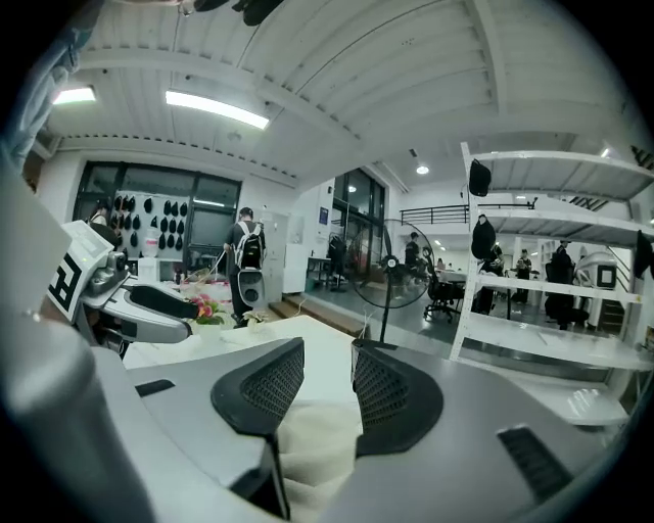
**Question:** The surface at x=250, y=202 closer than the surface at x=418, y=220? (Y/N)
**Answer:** Y

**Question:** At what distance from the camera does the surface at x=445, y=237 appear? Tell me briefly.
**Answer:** Estimated at 5.67 meters.

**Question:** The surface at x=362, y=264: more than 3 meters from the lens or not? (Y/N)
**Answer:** N

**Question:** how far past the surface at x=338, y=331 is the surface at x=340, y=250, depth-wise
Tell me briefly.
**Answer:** Close to 3.62 meters.

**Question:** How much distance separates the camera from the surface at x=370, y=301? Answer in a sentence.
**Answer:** The depth is 1.32 meters.

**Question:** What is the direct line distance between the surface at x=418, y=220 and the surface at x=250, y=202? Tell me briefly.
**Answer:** Estimated: 6.90 meters.

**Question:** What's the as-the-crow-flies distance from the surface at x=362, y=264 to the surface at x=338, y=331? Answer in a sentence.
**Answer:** That's roughly 0.89 meters.

